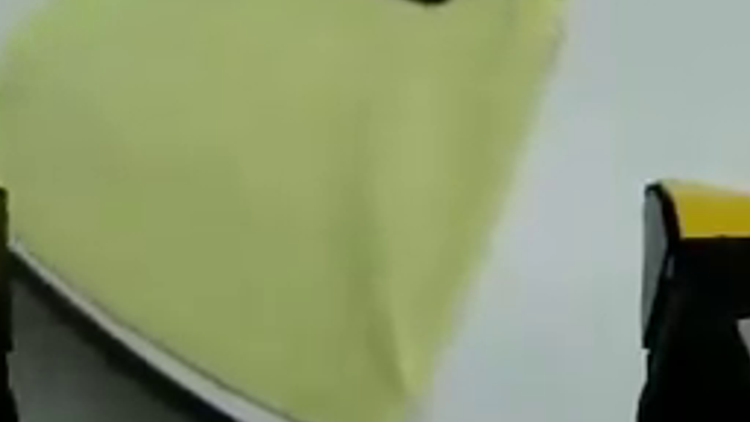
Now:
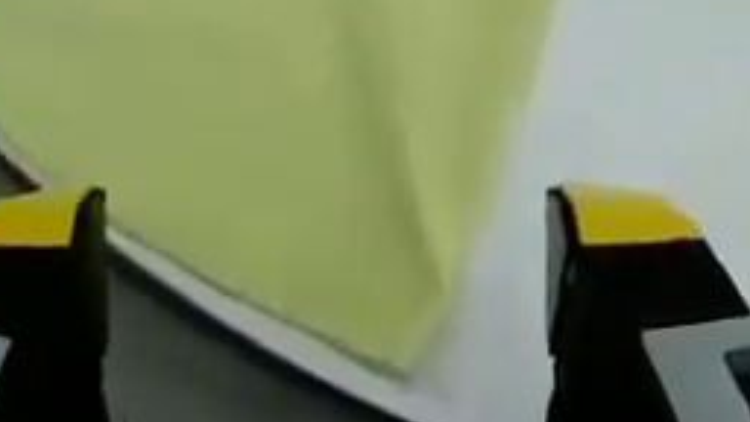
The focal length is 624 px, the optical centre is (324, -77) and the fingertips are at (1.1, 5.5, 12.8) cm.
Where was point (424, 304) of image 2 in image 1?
[390, 405]
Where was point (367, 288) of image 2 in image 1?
[340, 388]
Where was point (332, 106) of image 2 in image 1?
[322, 251]
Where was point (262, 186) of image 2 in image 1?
[256, 303]
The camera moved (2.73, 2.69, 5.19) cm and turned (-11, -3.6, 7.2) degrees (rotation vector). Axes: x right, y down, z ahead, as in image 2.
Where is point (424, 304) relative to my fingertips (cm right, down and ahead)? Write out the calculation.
Match in image 1: (390, 405)
Lens distortion: too large to triangulate
Depth: about 14.5 cm
Right of the camera: about 2.7 cm
Down from the camera: about 10.4 cm
From the fingertips = (right, down, depth) - fingertips = (2.7, 10.4, 14.5) - (1.1, 5.5, 12.8) = (1.6, 4.9, 1.7) cm
Between the fingers? no
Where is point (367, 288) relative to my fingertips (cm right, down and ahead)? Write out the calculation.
Match in image 1: (340, 388)
Lens distortion: too large to triangulate
Depth: about 15.5 cm
Right of the camera: about 1.2 cm
Down from the camera: about 10.4 cm
From the fingertips = (right, down, depth) - fingertips = (1.2, 10.4, 15.5) - (1.1, 5.5, 12.8) = (0.1, 4.9, 2.7) cm
Between the fingers? no
